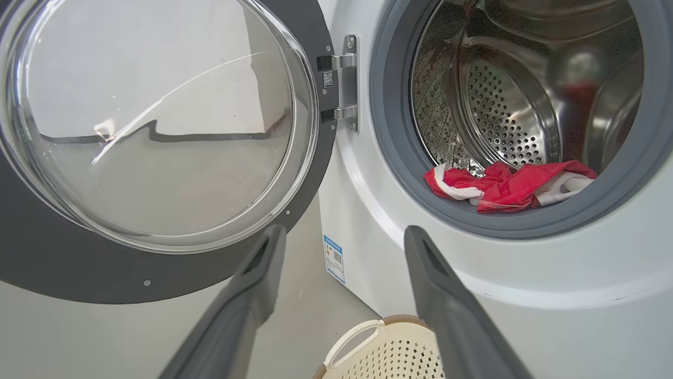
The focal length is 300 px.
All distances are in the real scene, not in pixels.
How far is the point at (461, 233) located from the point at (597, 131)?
0.375 meters

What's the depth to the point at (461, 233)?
0.411 meters

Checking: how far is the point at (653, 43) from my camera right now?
0.217 meters

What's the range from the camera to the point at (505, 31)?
0.630 meters

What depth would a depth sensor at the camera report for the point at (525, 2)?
0.584 meters

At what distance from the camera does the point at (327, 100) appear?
0.467 meters

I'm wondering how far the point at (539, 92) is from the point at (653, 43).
0.438 meters

